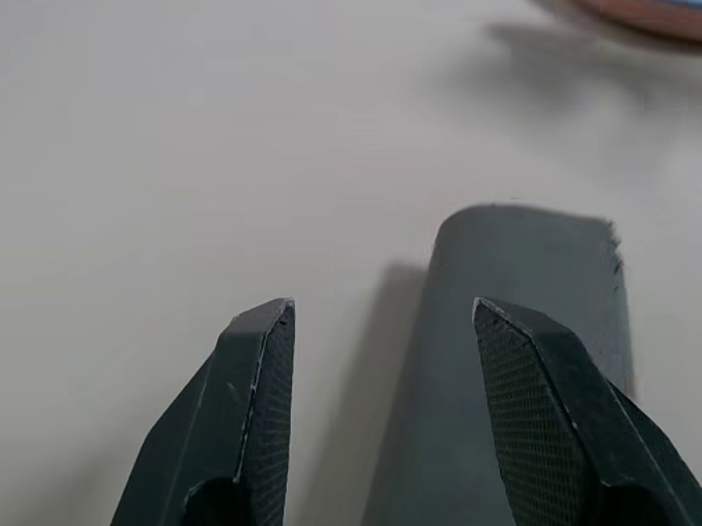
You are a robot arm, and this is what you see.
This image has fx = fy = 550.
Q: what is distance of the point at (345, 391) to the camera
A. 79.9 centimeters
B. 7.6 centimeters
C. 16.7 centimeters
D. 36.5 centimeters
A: C. 16.7 centimeters
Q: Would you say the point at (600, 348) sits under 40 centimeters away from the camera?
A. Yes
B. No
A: A. Yes
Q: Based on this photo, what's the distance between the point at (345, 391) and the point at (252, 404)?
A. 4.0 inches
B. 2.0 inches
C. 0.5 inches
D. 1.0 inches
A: A. 4.0 inches
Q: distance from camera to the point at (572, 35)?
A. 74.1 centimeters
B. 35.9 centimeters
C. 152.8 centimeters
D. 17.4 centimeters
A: B. 35.9 centimeters
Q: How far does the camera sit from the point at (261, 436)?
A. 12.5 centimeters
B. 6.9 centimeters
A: B. 6.9 centimeters
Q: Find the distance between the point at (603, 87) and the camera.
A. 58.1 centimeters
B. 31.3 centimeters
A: B. 31.3 centimeters
